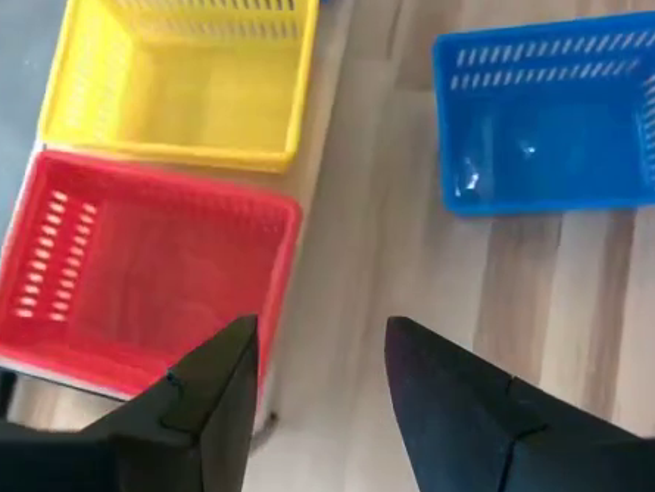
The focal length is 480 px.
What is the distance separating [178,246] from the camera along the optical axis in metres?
0.309

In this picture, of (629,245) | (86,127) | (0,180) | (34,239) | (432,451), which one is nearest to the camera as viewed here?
(432,451)

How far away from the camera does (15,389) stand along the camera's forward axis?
1.107 feet

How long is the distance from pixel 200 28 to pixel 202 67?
0.084 ft

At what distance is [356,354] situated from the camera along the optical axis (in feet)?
1.064

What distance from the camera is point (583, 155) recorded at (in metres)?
0.338

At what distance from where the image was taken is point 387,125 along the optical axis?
354 mm

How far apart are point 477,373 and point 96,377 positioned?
0.216m

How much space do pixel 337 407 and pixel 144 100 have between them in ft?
0.846

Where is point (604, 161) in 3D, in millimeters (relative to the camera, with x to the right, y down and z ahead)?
(185, -57, 337)

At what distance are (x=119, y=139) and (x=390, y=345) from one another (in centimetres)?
28.7

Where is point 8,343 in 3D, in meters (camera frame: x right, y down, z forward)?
(-0.174, 0.053, 0.243)

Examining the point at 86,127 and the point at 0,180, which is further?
the point at 0,180

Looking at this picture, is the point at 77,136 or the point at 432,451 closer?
the point at 432,451

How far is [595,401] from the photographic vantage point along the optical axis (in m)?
0.308

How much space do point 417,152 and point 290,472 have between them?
9.34 inches

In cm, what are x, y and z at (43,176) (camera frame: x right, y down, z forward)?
(-16.1, -4.0, 25.6)

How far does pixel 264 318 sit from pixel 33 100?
1410 mm

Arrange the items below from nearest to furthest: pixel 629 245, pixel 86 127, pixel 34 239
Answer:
1. pixel 34 239
2. pixel 86 127
3. pixel 629 245

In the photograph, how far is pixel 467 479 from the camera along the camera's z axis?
71mm

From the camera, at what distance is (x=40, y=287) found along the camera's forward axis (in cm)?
26.7

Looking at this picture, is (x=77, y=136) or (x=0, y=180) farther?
(x=0, y=180)

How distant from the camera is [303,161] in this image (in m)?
0.310
